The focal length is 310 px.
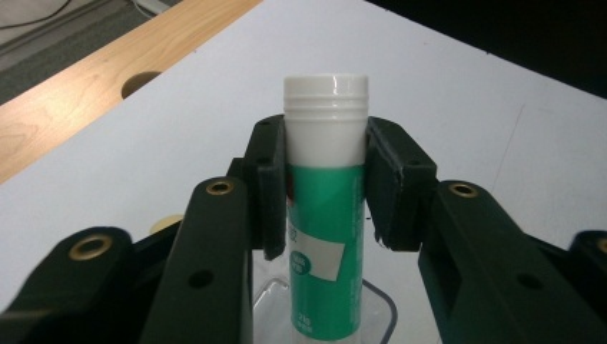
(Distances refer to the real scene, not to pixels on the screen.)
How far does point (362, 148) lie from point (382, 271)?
0.432 ft

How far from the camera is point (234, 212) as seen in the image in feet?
0.225

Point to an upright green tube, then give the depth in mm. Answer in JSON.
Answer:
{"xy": [325, 244], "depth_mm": 95}

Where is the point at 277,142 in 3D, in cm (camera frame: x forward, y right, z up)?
(9.1, -0.8, 0.9)

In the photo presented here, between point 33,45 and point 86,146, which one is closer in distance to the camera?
point 86,146

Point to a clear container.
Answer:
(380,310)

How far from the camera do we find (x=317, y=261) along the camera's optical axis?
95 millimetres

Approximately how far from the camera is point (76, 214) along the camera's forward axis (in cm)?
21.1

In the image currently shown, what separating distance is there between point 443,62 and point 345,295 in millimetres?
312

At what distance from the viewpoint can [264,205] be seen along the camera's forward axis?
0.080m

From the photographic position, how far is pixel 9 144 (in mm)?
256

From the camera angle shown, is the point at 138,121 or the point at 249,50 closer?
the point at 138,121

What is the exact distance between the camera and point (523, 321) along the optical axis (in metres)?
0.045

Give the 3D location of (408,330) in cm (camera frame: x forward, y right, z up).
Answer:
(18.8, 6.4, -9.6)

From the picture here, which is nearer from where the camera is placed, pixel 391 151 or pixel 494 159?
pixel 391 151

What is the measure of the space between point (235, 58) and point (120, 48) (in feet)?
0.426

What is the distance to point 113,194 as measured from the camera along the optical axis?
0.221m

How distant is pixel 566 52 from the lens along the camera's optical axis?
0.411 metres

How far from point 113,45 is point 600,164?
48.4cm
